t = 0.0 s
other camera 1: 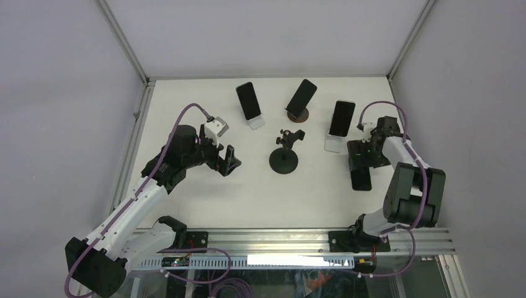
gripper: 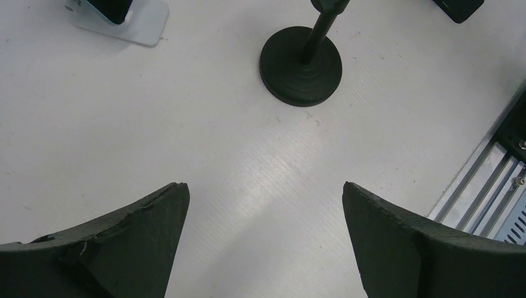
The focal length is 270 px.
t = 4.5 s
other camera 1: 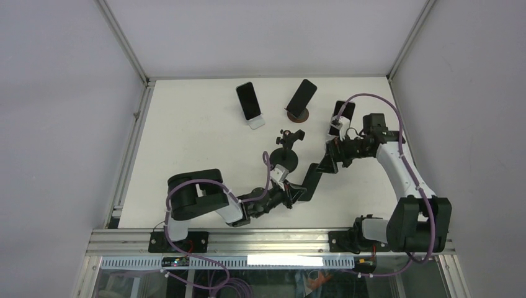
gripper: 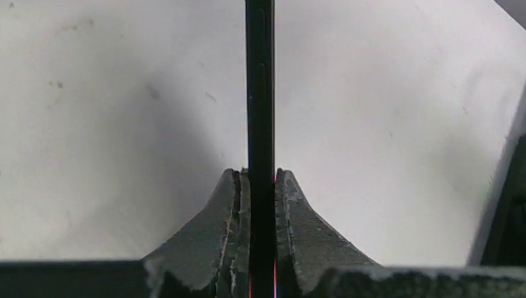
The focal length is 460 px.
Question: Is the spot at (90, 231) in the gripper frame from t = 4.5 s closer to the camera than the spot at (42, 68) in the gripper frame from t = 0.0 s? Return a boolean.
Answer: true

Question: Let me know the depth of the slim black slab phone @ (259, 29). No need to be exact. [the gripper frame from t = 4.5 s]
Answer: 12 centimetres

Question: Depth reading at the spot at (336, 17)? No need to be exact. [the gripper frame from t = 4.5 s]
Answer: 33 centimetres

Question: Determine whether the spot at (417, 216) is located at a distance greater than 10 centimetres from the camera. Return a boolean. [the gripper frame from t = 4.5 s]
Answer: true

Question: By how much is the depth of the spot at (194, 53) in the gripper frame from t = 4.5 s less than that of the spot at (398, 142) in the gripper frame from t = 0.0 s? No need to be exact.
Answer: 12 centimetres

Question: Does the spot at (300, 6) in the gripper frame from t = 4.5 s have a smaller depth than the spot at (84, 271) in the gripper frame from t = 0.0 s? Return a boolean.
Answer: false

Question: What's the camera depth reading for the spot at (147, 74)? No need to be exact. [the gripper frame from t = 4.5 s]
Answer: 23 centimetres

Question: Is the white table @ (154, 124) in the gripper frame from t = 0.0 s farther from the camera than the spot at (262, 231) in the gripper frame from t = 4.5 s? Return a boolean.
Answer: true

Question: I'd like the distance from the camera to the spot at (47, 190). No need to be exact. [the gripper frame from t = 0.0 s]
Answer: 29 centimetres

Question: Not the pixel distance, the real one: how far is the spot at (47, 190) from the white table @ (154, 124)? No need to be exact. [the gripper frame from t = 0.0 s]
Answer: 13 centimetres

